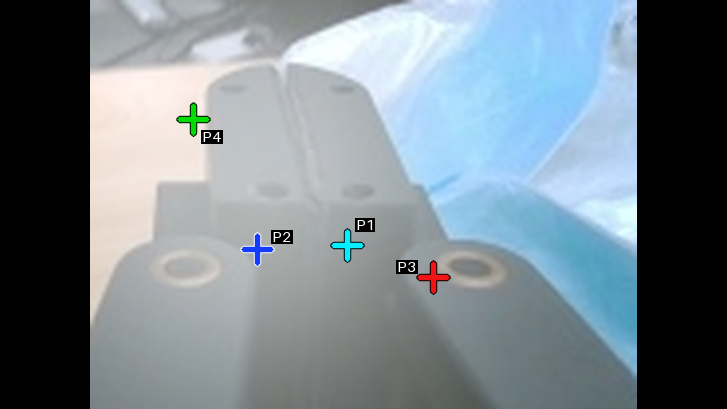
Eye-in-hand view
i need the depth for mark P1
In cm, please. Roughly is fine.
Mark P1 has a depth from the camera of 9cm.

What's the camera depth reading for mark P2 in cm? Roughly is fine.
The range from the camera to mark P2 is 9cm.

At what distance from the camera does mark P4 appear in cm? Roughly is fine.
Along the camera's viewing axis, mark P4 is 53cm out.

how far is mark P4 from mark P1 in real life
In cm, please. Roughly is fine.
A string stretched from mark P1 to mark P4 would measure 46cm.

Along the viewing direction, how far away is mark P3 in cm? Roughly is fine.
The distance from the camera to mark P3 is 8cm.

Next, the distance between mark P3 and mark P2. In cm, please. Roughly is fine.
The real-world distance between mark P3 and mark P2 is approximately 2cm.

